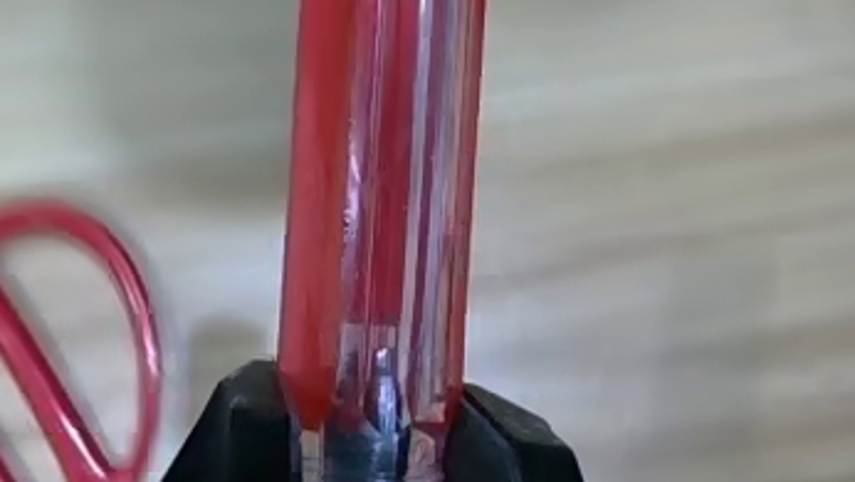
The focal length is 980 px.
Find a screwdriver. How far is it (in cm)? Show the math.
Location: (379, 228)
Endpoints: (286, 252), (468, 263)
Size in the image = sqrt((468 - 286)**2 + (263 - 252)**2) = 182 px
Real size ~ 2.4 cm
Depth = focal length * real size / size in the image = 980 * 2.4 / 182 = 12.9 cm
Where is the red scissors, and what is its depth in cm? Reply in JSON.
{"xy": [28, 362], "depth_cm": 25.8}
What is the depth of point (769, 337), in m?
0.269
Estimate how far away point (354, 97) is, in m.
0.123
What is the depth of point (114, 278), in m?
0.267
